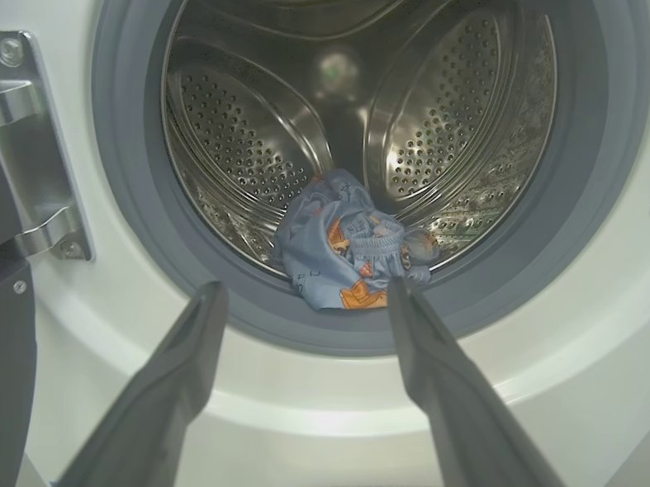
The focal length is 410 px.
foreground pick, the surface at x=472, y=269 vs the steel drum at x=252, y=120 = The surface at x=472, y=269.
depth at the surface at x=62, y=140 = 0.23 metres.
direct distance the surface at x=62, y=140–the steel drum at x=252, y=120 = 0.38 metres.
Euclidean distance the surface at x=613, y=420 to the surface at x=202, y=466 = 0.39 metres.
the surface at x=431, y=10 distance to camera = 0.52 metres.
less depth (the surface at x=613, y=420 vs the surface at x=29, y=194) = The surface at x=29, y=194.
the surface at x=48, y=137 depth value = 0.23 metres.
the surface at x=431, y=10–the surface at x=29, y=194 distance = 0.51 metres.
